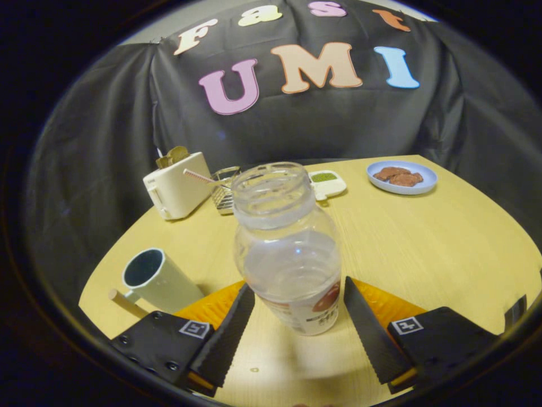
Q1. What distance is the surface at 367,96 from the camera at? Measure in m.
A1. 0.569

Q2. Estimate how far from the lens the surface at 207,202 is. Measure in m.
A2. 0.553

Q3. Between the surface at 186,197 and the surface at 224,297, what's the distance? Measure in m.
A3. 0.456

